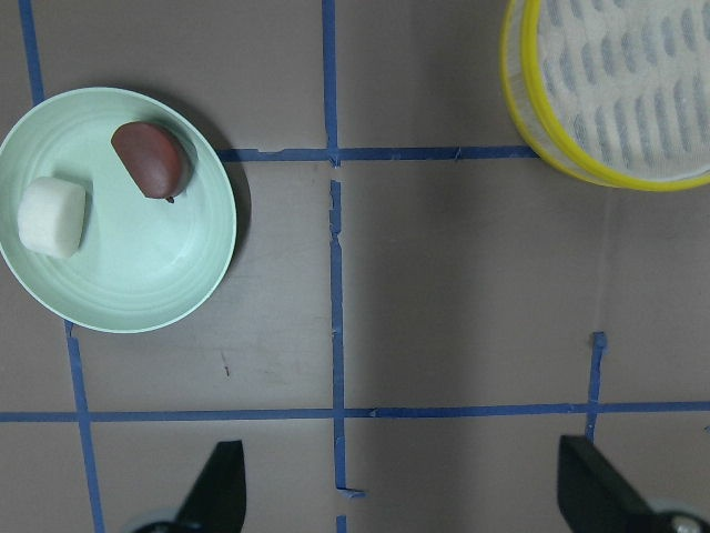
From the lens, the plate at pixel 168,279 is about 45 cm away.
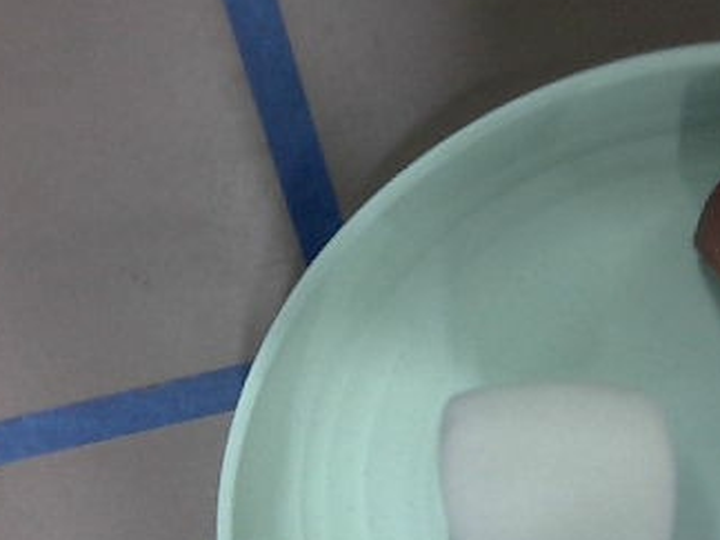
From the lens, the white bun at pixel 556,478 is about 15 cm away.
